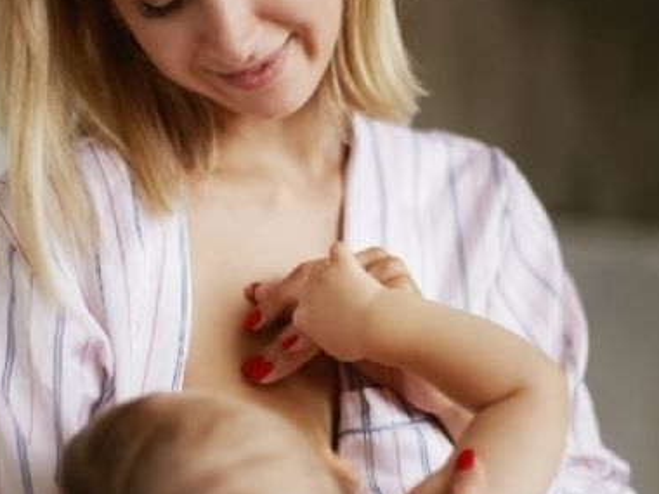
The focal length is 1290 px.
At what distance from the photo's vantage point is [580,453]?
1062mm

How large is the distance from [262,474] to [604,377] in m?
1.57

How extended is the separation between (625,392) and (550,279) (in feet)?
3.51

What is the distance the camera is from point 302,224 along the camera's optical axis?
39.5 inches

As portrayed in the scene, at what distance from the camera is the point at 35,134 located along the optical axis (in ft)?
2.81

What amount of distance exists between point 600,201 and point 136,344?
5.28 feet

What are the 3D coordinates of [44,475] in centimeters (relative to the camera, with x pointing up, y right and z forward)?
(-15, -19, 84)

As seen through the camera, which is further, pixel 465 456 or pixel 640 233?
pixel 640 233

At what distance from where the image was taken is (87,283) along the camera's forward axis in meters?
0.88

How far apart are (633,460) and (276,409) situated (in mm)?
1287

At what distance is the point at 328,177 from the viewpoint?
1.05 meters

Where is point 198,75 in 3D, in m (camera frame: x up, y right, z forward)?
(0.12, -0.09, 0.87)

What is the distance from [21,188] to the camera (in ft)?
2.77

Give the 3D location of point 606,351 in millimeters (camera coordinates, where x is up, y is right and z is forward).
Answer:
(-175, 465, 2175)

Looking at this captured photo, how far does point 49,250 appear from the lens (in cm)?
85

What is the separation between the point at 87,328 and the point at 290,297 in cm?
14

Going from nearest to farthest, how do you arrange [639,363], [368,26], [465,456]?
[465,456] → [368,26] → [639,363]

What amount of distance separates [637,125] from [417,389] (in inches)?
59.6

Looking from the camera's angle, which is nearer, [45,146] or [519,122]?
[45,146]

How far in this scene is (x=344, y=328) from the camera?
2.86ft

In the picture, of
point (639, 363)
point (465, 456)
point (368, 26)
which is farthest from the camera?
point (639, 363)

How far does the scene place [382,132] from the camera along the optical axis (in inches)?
42.7

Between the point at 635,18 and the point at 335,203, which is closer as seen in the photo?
the point at 335,203
